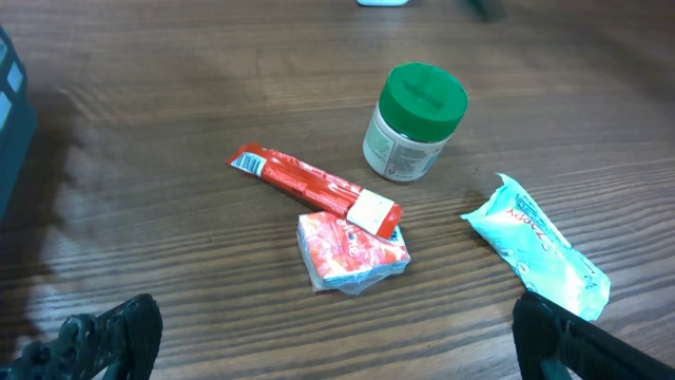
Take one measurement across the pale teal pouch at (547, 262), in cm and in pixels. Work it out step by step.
Physical size ≈ 12.4 cm
Edge pixels: (489, 201), (598, 315)
Size in the image = √((598 − 489)² + (315 − 201)²) = 158 px
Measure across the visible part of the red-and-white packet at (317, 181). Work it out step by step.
Physical size ≈ 2.5 cm
Edge pixels: (308, 200), (323, 171)
Size in the image = √((323 − 308)² + (200 − 171)²) = 33 px
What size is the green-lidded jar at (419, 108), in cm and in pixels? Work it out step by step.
Physical size ≈ 10.0 cm
Edge pixels: (389, 178), (438, 67)
Size in the image = √((438 − 389)² + (178 − 67)²) = 121 px
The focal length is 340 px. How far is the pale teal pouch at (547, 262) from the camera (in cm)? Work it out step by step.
Distance = focal length × physical size ÷ size in the image = 340 × 12.4 ÷ 158 = 26.7 cm
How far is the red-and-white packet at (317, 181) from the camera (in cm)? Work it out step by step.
Distance = focal length × physical size ÷ size in the image = 340 × 2.5 ÷ 33 = 25.8 cm
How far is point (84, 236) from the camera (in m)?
0.241
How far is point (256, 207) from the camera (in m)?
0.277
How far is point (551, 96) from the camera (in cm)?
43.5
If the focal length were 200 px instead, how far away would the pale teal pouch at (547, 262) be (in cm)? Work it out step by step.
Distance = focal length × physical size ÷ size in the image = 200 × 12.4 ÷ 158 = 15.7 cm
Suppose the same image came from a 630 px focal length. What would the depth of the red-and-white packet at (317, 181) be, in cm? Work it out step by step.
Distance = focal length × physical size ÷ size in the image = 630 × 2.5 ÷ 33 = 47.7 cm
